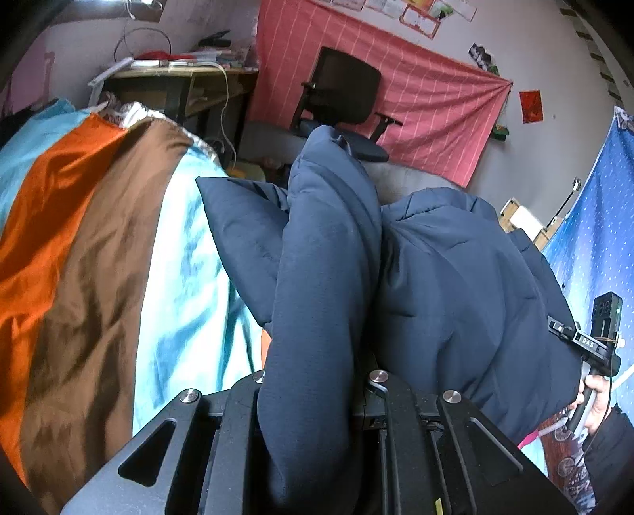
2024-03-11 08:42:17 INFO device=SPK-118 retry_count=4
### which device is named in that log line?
spk-118

### Depth order question: does pixel (256, 250) come after pixel (369, 102) going away from the camera? (Y/N)
N.

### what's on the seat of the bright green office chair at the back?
the office chair at the back is actually black, not bright green.

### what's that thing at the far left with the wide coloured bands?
it's a piece of striped fabric in orange, brown and light blue.

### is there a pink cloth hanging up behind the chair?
yes, a pink cloth with a pattern of lines is hanging there.

